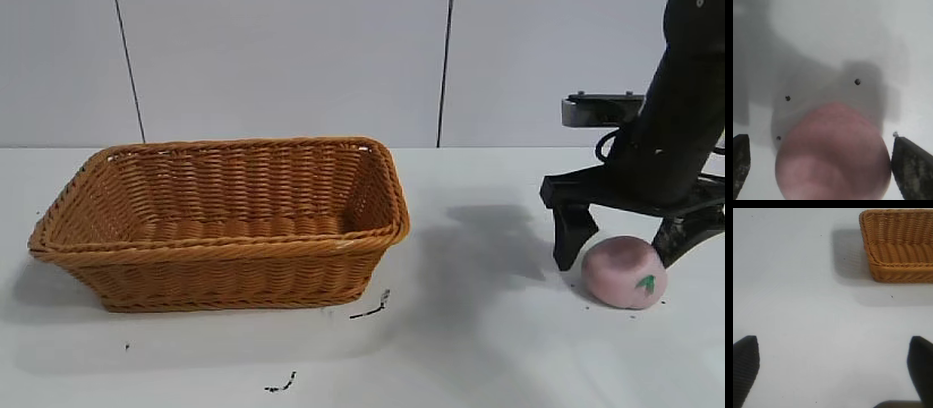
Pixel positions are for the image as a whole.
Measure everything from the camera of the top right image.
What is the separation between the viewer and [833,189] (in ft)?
0.339

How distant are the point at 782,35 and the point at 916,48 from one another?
0.080 m

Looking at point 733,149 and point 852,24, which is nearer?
point 733,149

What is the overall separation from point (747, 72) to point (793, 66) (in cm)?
2.9

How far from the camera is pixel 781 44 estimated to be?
127 millimetres

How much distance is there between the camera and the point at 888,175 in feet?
0.383

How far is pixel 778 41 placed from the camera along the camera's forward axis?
4.98 inches

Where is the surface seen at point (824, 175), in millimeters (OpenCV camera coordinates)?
(-4, 36, 104)

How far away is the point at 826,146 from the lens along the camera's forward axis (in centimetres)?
10.9

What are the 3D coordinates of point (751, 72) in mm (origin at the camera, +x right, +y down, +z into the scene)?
(-50, -17, 130)

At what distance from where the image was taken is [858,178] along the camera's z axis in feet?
0.346

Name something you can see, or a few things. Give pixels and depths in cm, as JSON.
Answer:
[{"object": "peach", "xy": [832, 152], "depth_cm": 10.7}]

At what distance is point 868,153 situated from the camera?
0.363 feet

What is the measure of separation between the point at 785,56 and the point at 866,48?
50 mm

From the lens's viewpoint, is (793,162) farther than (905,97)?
No

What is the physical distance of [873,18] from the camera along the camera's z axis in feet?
0.411

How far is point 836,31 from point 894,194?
4.44 inches
